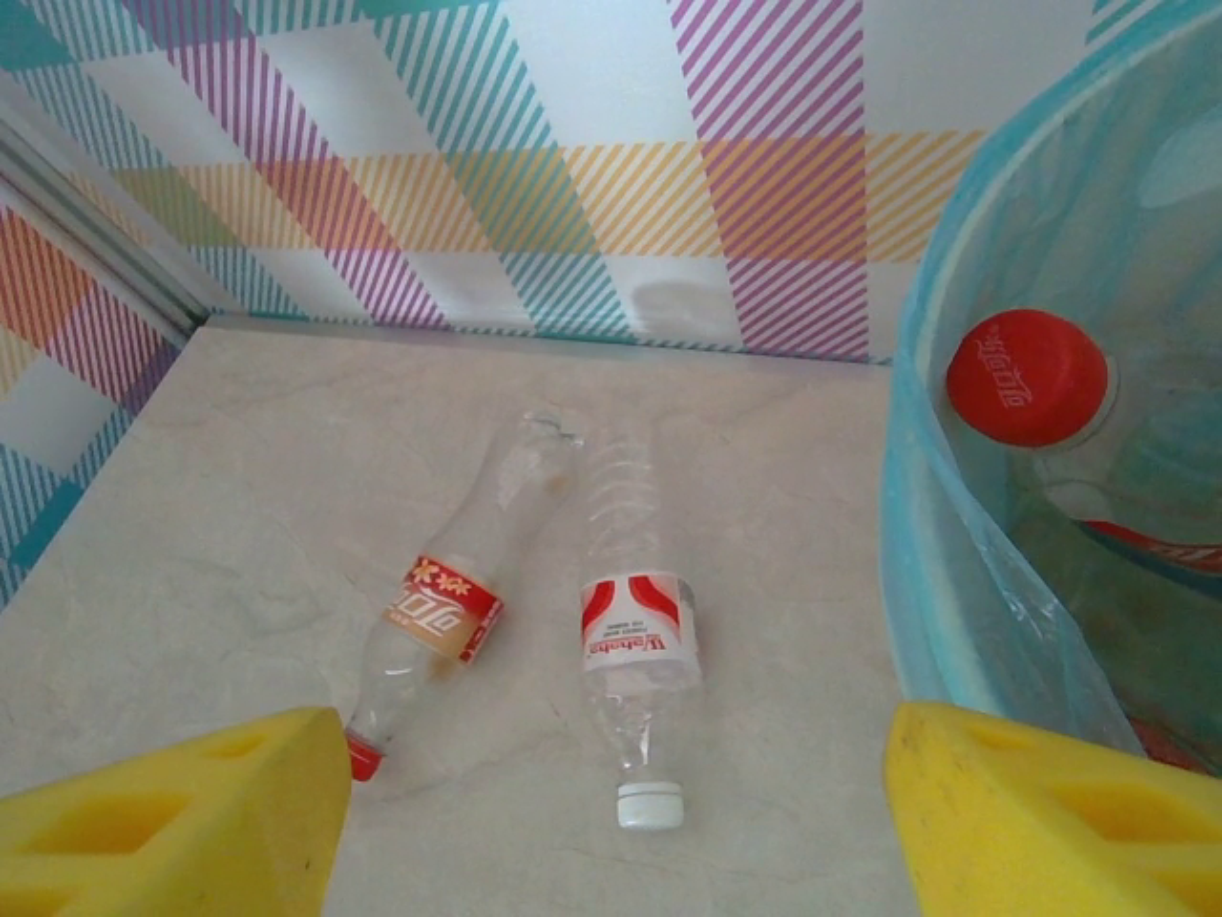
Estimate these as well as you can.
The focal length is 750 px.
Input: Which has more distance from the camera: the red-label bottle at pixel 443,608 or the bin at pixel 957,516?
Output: red-label bottle
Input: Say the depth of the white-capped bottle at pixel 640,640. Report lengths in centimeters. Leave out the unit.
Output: 38.2
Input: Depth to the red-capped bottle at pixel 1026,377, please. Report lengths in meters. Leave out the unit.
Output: 0.162
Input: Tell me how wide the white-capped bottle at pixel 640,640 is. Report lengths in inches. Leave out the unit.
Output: 2.2
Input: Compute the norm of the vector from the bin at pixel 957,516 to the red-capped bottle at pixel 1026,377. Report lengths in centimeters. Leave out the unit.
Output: 5.8
